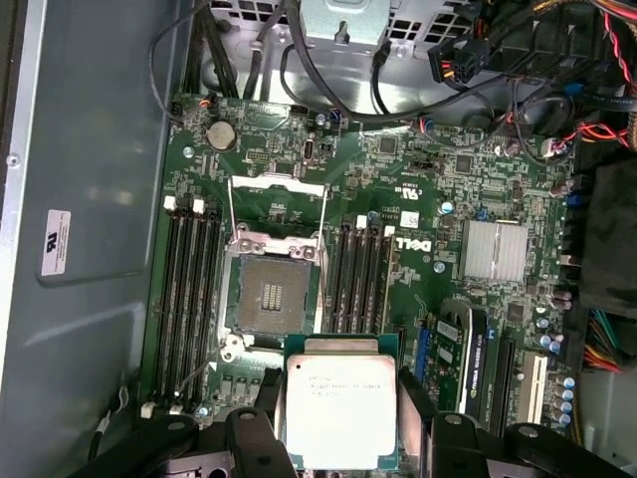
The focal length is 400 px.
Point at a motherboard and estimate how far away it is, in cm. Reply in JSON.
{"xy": [306, 223], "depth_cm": 29.2}
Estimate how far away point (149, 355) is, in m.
0.289
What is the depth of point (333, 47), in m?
0.219
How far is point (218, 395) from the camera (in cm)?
29.0
